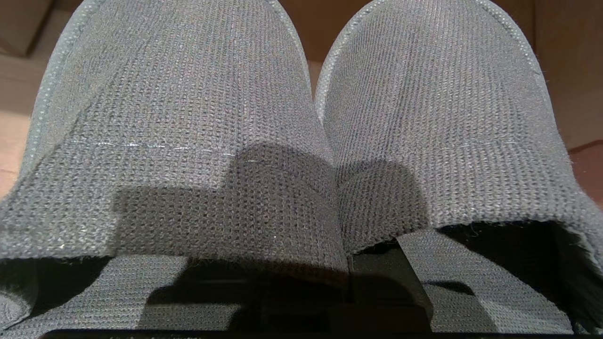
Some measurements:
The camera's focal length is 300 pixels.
In this picture, how far from the camera is the spot at <324, 32>? Reply in plain English.
The depth of the spot at <324, 32> is 69.9 centimetres.
Tell me the distance between the camera and the spot at <318, 24>. Reply in plain English.
From the lens, the spot at <318, 24> is about 70.2 centimetres away.
Quick check: how far is the spot at <318, 24> from the spot at <324, 32>? Reply in plain English.
A straight line from the spot at <318, 24> to the spot at <324, 32> would be 2.4 centimetres long.
